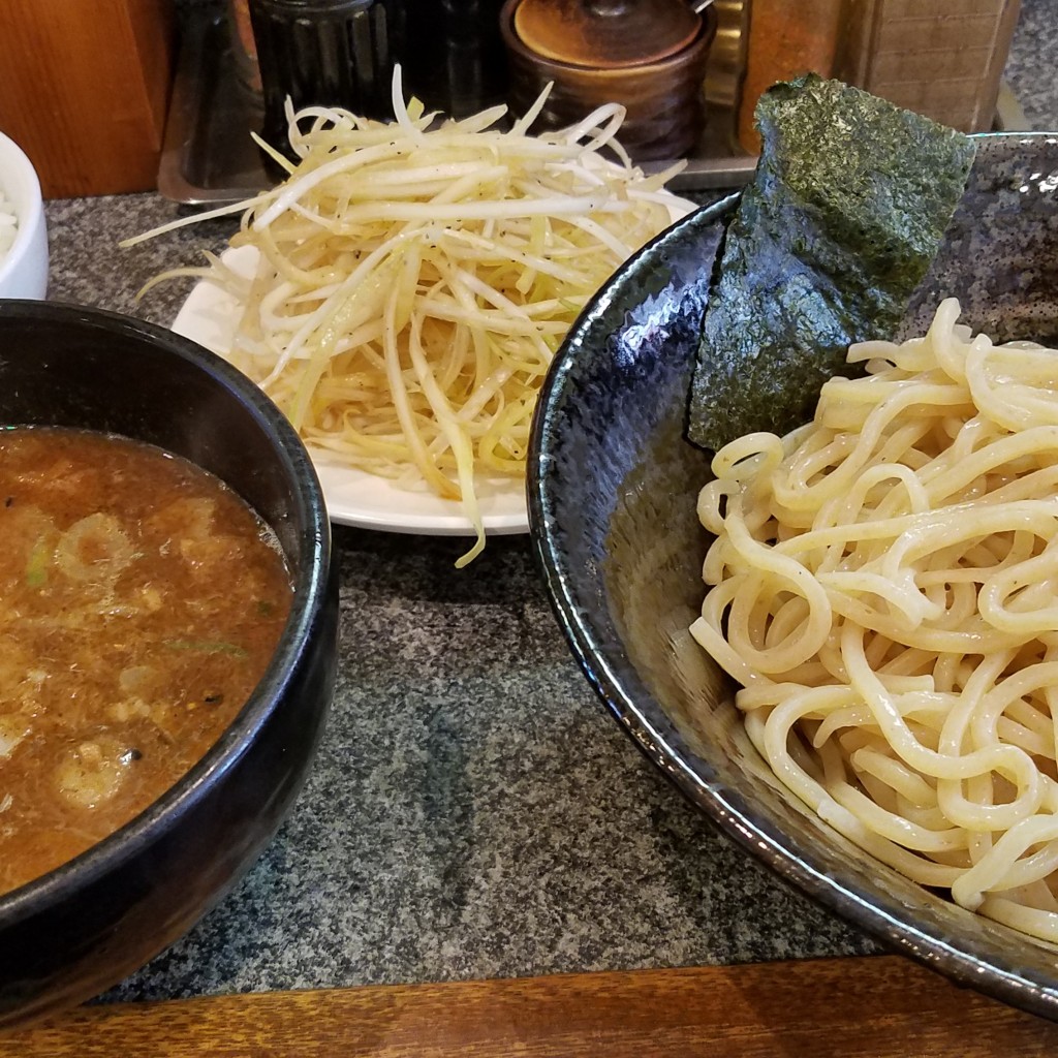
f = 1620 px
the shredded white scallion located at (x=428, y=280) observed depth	43.7 centimeters
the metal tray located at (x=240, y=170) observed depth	52.9 centimeters
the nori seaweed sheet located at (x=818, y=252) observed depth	37.0 centimeters
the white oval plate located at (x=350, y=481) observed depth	40.9 centimeters
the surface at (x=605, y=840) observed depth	35.5 centimeters
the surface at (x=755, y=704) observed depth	33.5 centimeters
